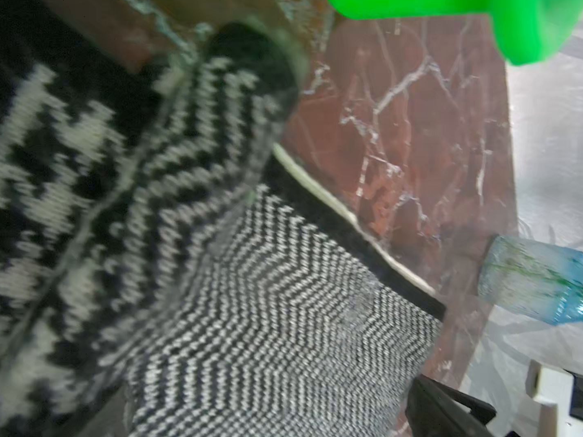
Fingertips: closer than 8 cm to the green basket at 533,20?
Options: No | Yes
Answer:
No
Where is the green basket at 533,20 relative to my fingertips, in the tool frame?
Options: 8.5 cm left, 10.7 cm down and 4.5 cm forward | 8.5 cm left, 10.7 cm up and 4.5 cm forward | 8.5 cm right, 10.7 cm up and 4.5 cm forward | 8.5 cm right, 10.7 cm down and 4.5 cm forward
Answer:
8.5 cm right, 10.7 cm up and 4.5 cm forward
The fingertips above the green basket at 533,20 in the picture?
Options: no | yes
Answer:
no
